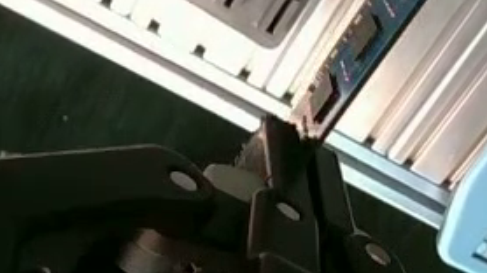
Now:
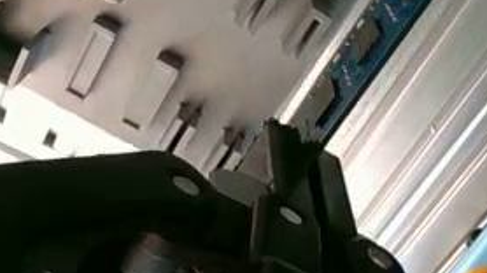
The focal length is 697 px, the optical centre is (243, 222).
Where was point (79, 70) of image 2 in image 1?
out of view
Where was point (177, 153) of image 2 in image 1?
[235, 8]
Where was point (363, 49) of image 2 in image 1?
moved
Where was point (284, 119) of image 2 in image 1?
out of view
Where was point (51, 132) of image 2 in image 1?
out of view
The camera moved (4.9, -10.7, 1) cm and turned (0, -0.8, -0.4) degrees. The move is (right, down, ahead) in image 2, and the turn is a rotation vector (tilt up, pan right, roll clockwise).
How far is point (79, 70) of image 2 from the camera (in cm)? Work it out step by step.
Same point in image 1: out of view, so can't triangulate
Estimated depth ≈ 46.8 cm
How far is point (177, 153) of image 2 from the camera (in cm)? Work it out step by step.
Same point in image 1: (235, 8)
Lens distortion: small
Without the rotation = (235, 8) rotated by (0, 0.8, 0.4) degrees = (246, 8)
Disparity in y = 8 - 153 = -145 px
Pixels from centre = 8 - 222 = -214 px
Depth = (focal length · move down - pixels from centre · move ahead) / disparity = (697 · (-10.7) - (-214) · 1) / (-145) = (-7457.9 - (-214)) / (-145) = -7243.9 / (-145) = 50.0 cm
